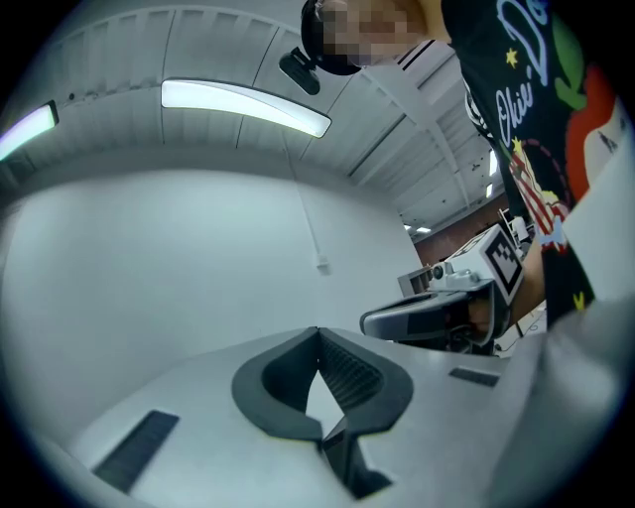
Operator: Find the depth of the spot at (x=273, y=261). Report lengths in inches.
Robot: 38.4 in.
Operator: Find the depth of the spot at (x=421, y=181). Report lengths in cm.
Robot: Close to 255.7 cm.
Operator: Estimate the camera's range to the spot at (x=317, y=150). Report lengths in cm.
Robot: 154.8 cm, roughly.
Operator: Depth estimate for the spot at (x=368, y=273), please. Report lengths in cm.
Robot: 140.9 cm or so.
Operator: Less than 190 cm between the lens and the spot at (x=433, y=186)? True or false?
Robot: false
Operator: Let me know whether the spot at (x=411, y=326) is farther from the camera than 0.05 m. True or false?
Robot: true
